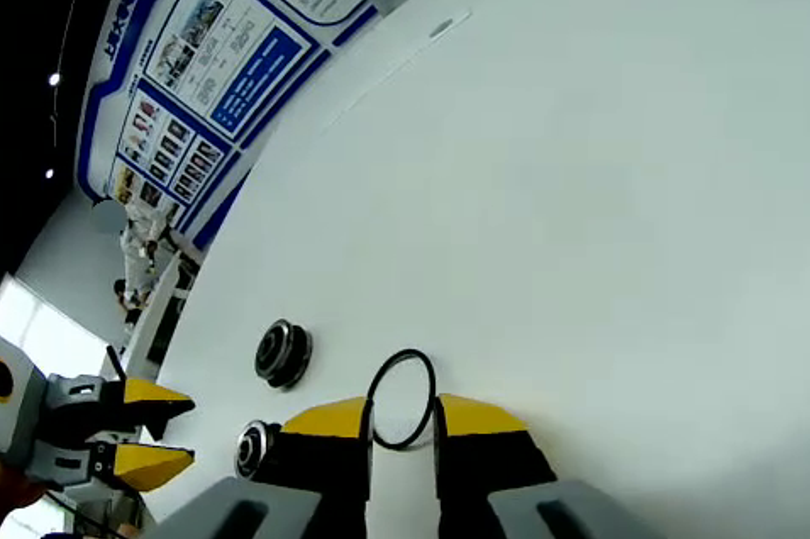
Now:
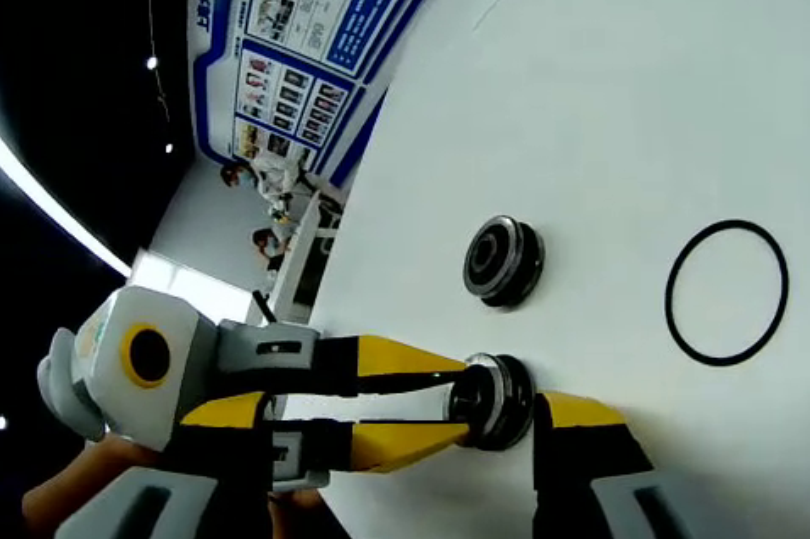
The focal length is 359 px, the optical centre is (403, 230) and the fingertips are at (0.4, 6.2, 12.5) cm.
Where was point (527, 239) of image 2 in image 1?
[297, 340]
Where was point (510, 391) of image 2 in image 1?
[269, 447]
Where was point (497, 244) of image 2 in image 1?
[275, 342]
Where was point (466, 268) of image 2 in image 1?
[257, 355]
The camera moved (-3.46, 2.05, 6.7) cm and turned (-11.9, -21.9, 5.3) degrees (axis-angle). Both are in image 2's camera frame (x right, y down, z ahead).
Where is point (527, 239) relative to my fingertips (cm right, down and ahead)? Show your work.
Match in image 1: (297, 340)
Lens distortion: too large to triangulate
Depth by eye: about 15.6 cm
Right of the camera: about 5.6 cm
Down from the camera: about 0.4 cm
From the fingertips = (right, down, depth) - fingertips = (5.6, 0.4, 15.6) - (0.4, 6.2, 12.5) = (5.2, -5.8, 3.1) cm
Between the fingers? no
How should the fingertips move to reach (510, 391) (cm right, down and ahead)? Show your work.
Match in image 1: (269, 447)
Lens distortion: too large to triangulate
Depth by eye: about 12.2 cm
Right of the camera: about 4.1 cm
Down from the camera: about 6.1 cm
From the fingertips = (right, down, depth) - fingertips = (4.1, 6.1, 12.2) - (0.4, 6.2, 12.5) = (3.7, -0.1, -0.3) cm
Between the fingers? maybe
